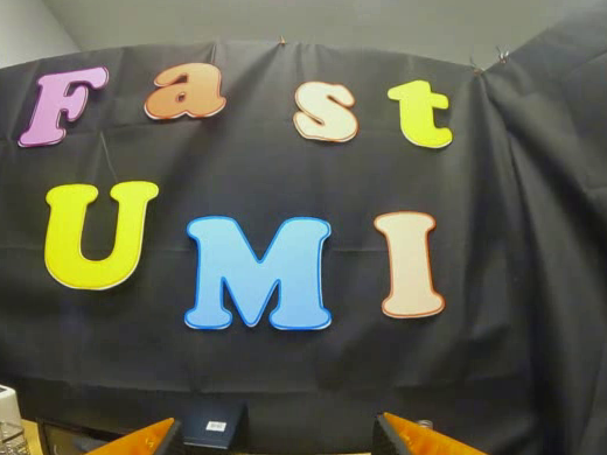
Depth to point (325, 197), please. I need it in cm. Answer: Close to 94.1 centimeters.
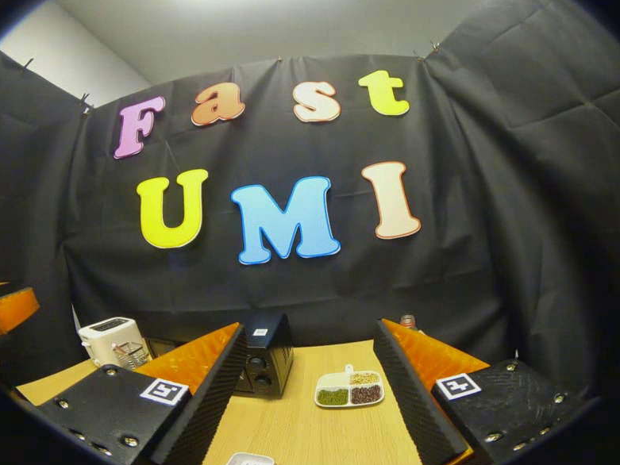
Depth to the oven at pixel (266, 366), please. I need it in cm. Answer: Close to 45.7 centimeters.
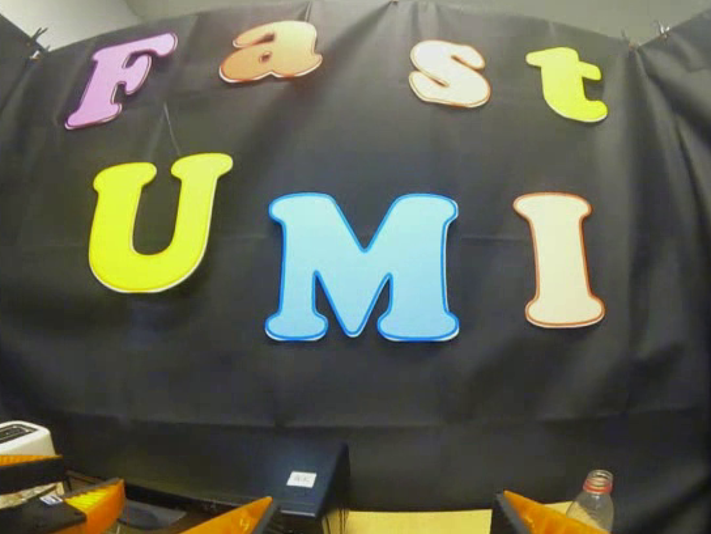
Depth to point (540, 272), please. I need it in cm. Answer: Close to 71.4 centimeters.
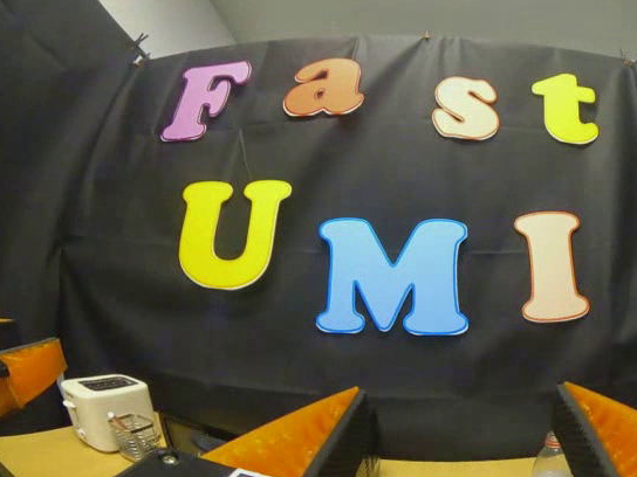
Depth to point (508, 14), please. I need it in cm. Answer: Close to 179.5 centimeters.
